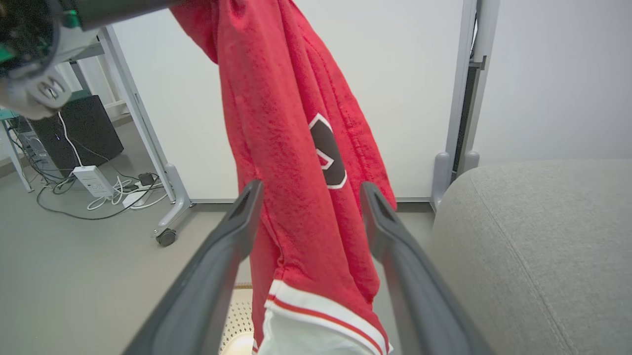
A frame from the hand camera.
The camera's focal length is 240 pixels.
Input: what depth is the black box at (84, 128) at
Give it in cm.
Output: 159.8 cm
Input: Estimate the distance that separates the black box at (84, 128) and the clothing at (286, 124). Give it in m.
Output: 2.182 m
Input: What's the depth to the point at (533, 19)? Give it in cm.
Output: 51.3 cm
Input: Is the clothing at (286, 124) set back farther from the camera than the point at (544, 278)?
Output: No
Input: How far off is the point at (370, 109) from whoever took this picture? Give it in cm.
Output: 68.3 cm
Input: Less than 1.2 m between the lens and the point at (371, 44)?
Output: Yes
